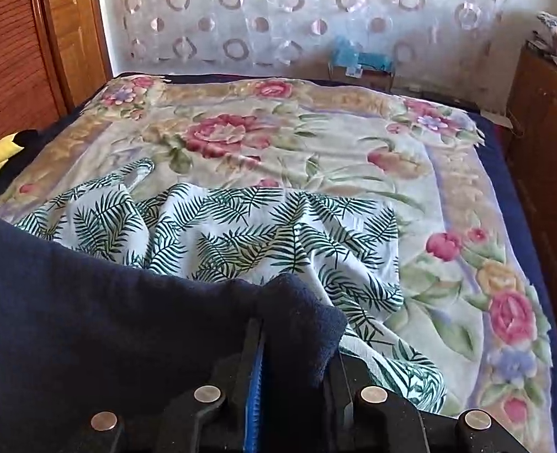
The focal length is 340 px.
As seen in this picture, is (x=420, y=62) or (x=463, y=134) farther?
(x=420, y=62)

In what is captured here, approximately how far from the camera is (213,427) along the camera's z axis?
6.5 cm

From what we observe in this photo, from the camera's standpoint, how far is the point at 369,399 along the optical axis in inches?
2.76

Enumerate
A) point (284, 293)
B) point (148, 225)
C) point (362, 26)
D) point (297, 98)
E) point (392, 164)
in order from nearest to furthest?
point (284, 293) → point (148, 225) → point (392, 164) → point (297, 98) → point (362, 26)

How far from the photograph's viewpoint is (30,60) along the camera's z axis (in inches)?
33.69

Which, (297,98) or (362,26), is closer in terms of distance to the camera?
(297,98)

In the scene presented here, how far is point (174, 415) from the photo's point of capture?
2.58 inches

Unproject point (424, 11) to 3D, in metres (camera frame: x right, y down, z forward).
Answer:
(0.687, -1.052, 1.304)

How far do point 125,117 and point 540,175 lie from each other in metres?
1.649

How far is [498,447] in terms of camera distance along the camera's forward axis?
48 millimetres

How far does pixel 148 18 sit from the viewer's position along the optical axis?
1.630 m

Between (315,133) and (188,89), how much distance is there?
21.69 inches

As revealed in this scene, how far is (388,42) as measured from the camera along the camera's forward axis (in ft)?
4.842

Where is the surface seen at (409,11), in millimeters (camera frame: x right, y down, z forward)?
(623, -1057, 1335)

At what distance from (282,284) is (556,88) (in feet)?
5.169

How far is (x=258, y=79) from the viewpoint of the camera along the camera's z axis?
1181mm

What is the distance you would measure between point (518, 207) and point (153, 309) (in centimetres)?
87.4
